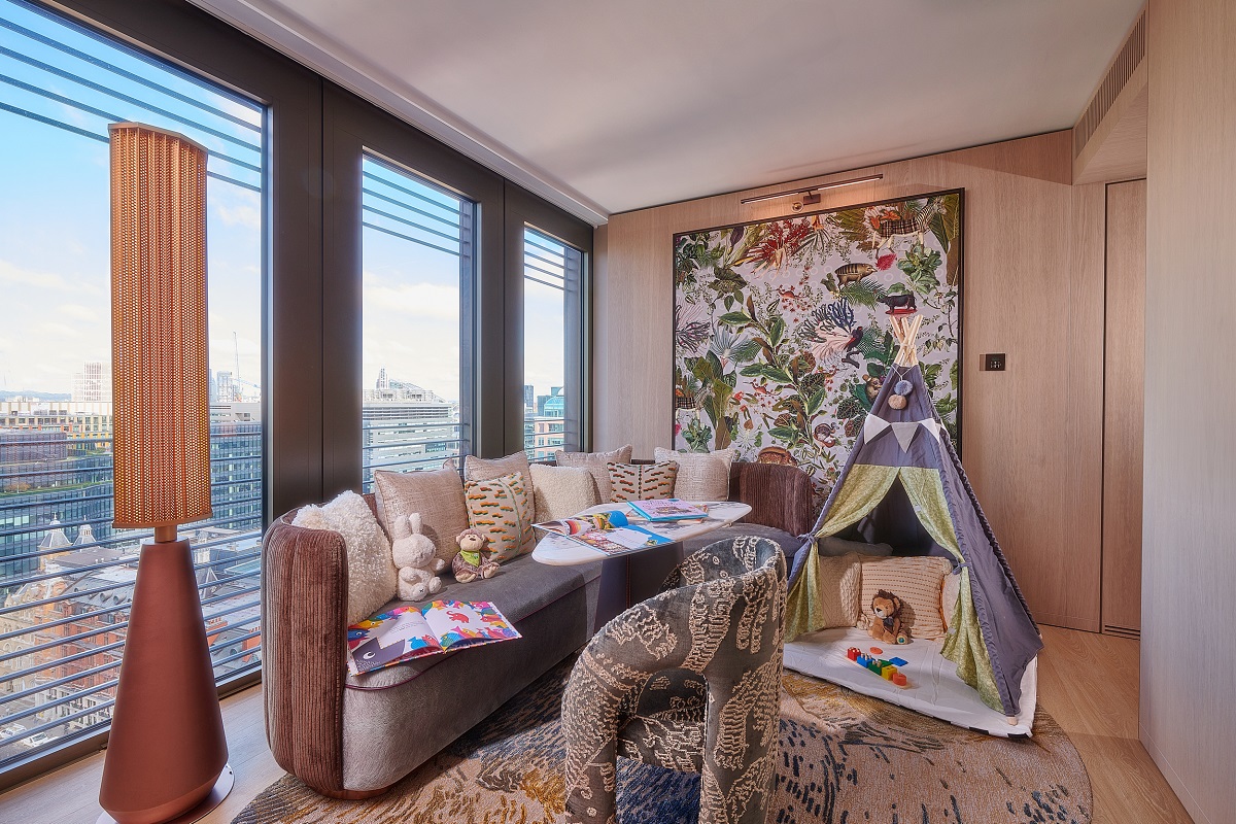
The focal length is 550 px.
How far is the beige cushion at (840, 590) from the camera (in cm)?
283.8
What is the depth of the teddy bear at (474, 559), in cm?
239.5
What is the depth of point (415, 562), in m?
2.148
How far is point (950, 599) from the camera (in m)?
2.693
